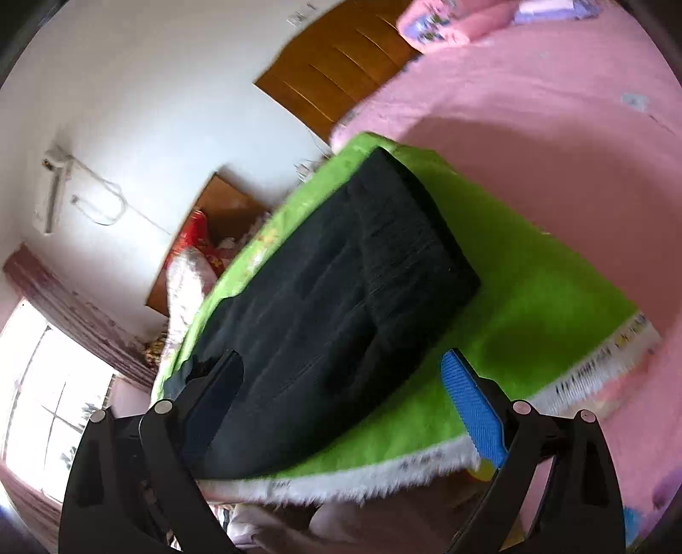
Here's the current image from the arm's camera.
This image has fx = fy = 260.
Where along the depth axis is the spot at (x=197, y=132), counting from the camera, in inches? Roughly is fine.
52
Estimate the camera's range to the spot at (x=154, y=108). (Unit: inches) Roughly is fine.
44
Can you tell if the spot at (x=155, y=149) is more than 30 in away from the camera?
yes
